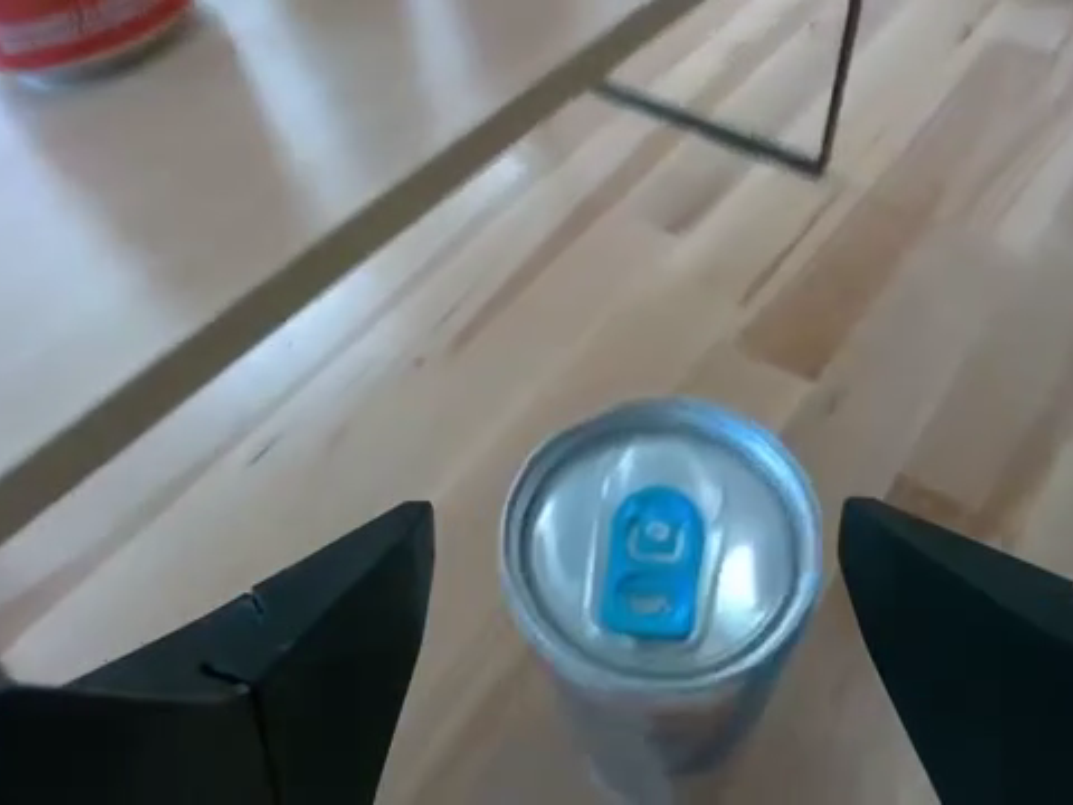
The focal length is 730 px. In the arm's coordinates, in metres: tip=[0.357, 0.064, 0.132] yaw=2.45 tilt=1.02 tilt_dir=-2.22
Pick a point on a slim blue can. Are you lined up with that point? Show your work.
Slim blue can: pixel (665, 569)
Spot straight below the gripper: (644, 543)
Gap right in the image ≈ 0.002 m
Gap up in the image ≈ -0.004 m
Image right, in the arm's axes = (cos(yaw), sin(yaw)) = (cos(2.45), sin(2.45)) = (-0.770, 0.638)
Image up, in the arm's axes = (-sin(yaw), cos(yaw)) = (-0.638, -0.770)
Move = gap right · image right + gap up · image up = 0.002 · (-0.770, 0.638) + (-0.004) · (-0.638, -0.770) = (0.001, 0.004) m
Target = tip + move = (0.357, 0.064) + (0.001, 0.004) = (0.358, 0.068) m
Distance to move = √(0.001² + 0.004²) = 0.004 m
Lined up (within 0.02 m)? 0.004 < 0.02, so yes
